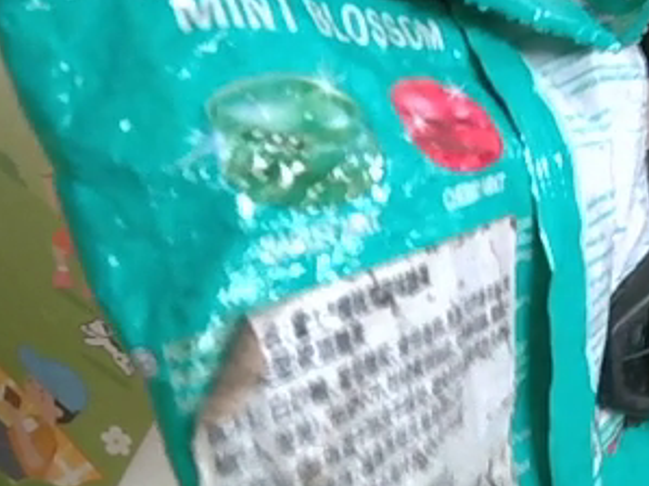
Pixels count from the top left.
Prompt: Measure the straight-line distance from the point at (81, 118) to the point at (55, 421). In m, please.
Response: 0.343 m

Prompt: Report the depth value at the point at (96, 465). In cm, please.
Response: 37.4 cm

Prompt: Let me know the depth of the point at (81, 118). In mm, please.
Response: 60 mm

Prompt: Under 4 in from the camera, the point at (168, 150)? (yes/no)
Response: Yes

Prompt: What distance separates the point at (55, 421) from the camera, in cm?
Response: 37.9 cm

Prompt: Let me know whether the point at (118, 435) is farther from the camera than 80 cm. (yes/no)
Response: No

